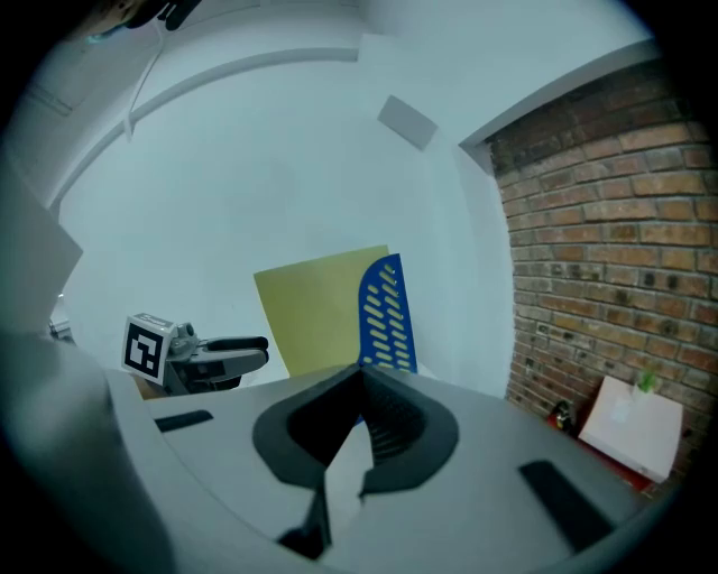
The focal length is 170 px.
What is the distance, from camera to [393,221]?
1.940 feet

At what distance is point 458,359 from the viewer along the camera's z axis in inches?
26.46

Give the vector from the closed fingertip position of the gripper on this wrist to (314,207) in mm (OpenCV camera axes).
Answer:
(-148, -312, 421)

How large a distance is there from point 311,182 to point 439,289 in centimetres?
63.3

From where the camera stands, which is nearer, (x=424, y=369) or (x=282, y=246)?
(x=424, y=369)

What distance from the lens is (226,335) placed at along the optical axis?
0.487 m

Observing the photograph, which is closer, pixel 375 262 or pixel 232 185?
pixel 375 262

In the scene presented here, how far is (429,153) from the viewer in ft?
1.822

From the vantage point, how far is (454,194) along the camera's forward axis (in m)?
0.517

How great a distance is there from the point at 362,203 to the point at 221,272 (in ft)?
1.768

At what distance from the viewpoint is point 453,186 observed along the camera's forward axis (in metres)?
0.509

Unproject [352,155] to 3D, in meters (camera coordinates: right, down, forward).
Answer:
(-0.031, -0.479, 0.534)

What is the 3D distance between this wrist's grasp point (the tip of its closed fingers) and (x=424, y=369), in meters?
0.367

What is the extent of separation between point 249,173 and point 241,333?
0.554 metres

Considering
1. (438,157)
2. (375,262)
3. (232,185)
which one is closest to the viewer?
(375,262)

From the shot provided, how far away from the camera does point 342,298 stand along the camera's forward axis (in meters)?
0.279

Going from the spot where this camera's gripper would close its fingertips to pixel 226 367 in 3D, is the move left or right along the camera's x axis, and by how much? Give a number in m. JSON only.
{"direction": "left", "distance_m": 0.152}

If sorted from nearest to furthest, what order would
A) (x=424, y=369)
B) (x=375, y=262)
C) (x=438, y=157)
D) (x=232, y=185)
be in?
(x=375, y=262)
(x=424, y=369)
(x=232, y=185)
(x=438, y=157)

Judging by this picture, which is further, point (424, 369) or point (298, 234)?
point (298, 234)

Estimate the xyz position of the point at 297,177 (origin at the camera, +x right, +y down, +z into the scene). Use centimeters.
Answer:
(-21.6, -36.7, 50.2)

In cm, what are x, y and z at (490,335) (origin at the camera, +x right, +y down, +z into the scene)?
(52.7, 20.6, 57.6)

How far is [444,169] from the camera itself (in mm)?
519

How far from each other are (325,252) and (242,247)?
27.8 cm

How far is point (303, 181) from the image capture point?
0.508 metres

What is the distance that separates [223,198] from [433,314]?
0.899 m

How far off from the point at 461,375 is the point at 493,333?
0.242m

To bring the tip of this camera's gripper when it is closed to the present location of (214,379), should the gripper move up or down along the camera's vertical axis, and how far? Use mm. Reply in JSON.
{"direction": "down", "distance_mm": 59}
